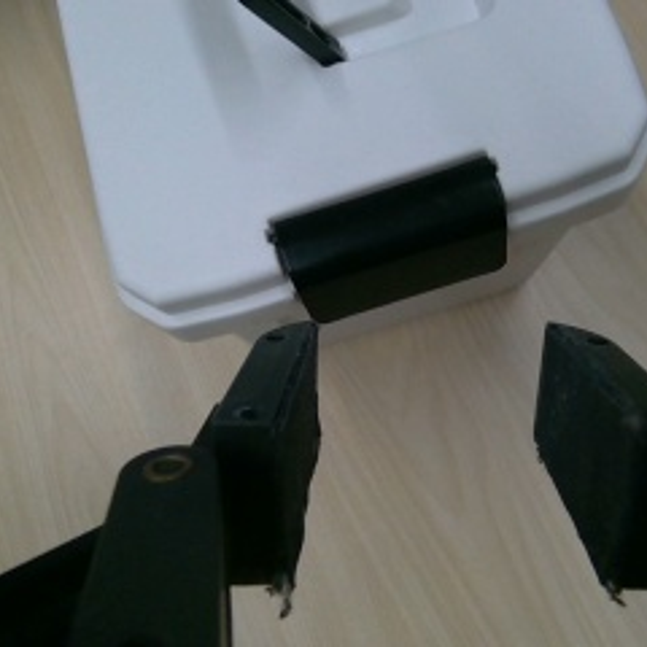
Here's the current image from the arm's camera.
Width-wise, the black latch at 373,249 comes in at 1.4 inches.
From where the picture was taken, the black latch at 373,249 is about 6.8 inches away.
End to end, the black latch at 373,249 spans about 2.6 inches.
